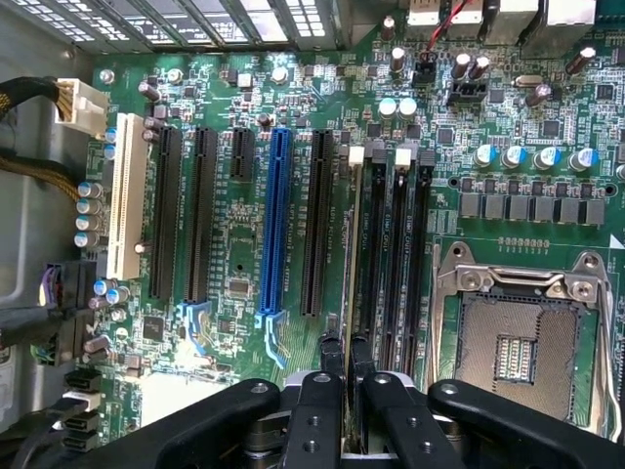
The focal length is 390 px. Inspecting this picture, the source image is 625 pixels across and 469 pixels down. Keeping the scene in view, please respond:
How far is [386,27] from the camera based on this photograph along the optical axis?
0.575ft

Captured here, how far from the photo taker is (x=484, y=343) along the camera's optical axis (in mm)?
176

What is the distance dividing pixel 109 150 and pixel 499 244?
204 mm

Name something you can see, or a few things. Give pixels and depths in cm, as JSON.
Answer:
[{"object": "white connector", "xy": [80, 101], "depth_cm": 19.3}, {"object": "ram", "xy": [349, 254], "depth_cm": 18.8}, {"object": "motherboard", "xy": [234, 259], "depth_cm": 20.1}, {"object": "open processor socket", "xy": [517, 343], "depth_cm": 17.3}]

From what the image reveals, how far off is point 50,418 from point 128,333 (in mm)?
54

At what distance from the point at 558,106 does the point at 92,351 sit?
0.261m

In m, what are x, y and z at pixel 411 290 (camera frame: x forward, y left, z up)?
(0.181, -0.047, -0.024)

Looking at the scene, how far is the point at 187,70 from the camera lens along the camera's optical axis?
20.5 cm

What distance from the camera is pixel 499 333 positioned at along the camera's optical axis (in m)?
0.175

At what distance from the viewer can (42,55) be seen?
0.195 metres

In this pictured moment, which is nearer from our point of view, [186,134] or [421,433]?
[421,433]

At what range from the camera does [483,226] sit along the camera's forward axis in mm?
178

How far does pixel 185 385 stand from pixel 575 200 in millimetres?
207

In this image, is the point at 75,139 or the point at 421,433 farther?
the point at 75,139

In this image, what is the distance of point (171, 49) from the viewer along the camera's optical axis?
0.206 metres

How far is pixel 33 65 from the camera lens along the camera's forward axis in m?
0.190

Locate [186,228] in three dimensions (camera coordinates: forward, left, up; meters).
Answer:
(0.205, 0.067, 0.006)
